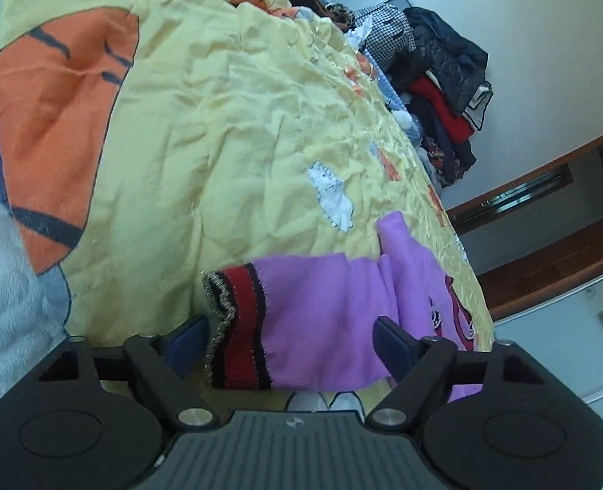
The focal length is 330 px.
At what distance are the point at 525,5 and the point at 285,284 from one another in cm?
293.2

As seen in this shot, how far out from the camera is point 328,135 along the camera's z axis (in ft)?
1.253

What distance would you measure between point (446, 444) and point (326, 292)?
184 mm

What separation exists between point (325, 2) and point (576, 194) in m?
4.052

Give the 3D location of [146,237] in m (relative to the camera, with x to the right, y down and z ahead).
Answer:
(-0.069, -0.003, 0.138)

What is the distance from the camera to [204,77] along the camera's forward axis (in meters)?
0.219

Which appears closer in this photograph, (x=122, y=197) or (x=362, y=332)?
(x=122, y=197)

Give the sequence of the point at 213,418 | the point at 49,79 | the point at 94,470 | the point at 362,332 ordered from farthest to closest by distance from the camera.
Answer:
the point at 362,332
the point at 49,79
the point at 213,418
the point at 94,470

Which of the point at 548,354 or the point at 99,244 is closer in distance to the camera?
the point at 99,244

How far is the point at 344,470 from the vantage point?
47 mm

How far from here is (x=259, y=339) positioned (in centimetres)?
17.2

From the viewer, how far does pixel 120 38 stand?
0.517 feet

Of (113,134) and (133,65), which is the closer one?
(113,134)

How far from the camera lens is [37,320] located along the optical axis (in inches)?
3.70

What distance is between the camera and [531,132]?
204.7 centimetres

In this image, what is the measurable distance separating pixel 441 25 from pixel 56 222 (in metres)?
2.474

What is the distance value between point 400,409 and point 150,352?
68 mm

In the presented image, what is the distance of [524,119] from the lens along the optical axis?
6.653 feet

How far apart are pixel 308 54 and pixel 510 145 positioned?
8.031 feet

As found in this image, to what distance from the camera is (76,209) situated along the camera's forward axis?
113mm

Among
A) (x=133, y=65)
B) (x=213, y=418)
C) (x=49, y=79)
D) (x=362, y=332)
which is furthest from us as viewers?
(x=362, y=332)

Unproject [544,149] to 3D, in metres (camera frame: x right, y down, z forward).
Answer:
(1.970, -0.765, 2.061)

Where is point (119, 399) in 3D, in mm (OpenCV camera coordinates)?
(-40, 34, 60)
